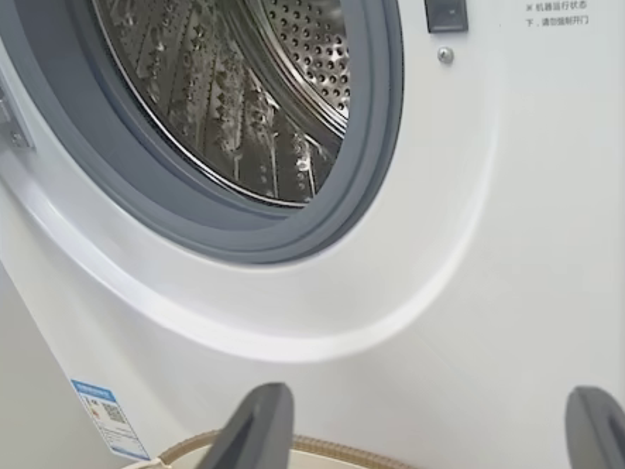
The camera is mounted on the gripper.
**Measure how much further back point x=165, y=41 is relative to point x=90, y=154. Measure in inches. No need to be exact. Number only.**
9

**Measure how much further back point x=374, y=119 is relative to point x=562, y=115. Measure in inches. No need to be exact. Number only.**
3

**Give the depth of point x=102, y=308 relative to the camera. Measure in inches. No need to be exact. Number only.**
26

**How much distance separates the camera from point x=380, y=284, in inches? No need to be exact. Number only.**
19

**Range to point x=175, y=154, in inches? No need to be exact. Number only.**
25

